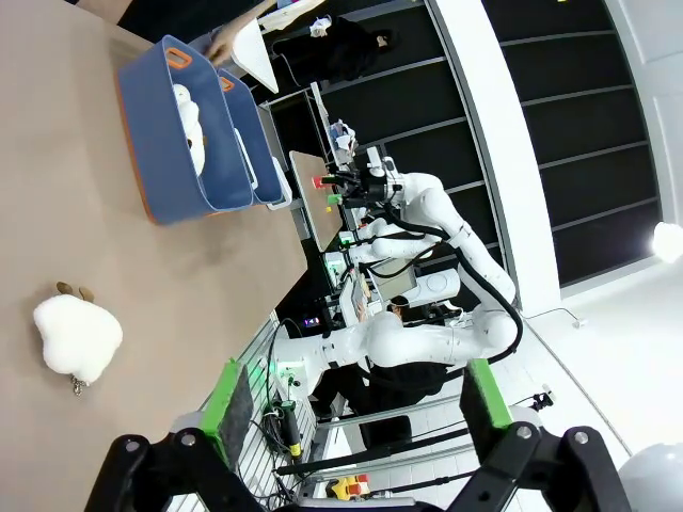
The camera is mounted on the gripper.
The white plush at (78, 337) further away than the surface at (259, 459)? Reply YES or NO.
NO
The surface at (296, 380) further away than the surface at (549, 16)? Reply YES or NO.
NO
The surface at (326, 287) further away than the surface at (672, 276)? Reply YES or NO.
NO
